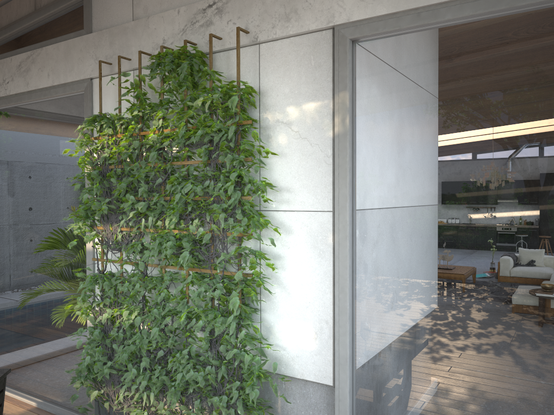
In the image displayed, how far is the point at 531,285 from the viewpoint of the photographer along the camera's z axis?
2.07 metres

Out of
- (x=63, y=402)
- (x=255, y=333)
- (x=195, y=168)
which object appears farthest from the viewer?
(x=63, y=402)

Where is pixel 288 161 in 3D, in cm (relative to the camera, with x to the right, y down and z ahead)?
(7, -26, 269)

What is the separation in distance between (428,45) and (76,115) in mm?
2710

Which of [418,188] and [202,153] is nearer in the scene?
[418,188]

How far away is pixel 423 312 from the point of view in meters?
2.33

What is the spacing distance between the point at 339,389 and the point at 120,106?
7.35ft

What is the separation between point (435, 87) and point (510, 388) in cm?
141

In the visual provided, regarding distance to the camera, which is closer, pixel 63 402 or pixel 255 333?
pixel 255 333

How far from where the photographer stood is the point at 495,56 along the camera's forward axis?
213 cm

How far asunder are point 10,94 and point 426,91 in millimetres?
3540

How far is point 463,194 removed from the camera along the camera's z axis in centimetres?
222

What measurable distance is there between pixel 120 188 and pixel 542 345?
2.43m

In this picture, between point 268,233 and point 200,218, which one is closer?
point 268,233

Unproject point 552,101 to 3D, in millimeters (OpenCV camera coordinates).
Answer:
(1157, -445, 2019)

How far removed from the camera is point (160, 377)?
9.78 feet

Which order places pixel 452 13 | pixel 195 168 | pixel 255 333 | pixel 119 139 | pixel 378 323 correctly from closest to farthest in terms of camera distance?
pixel 452 13, pixel 378 323, pixel 255 333, pixel 195 168, pixel 119 139

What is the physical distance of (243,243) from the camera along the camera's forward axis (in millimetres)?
2872

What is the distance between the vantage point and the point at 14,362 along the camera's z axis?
4281 millimetres

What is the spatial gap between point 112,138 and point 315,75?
149 centimetres

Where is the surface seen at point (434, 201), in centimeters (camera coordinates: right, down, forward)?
(75, -3, 229)

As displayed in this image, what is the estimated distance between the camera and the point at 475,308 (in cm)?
220

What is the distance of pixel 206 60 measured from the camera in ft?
9.82
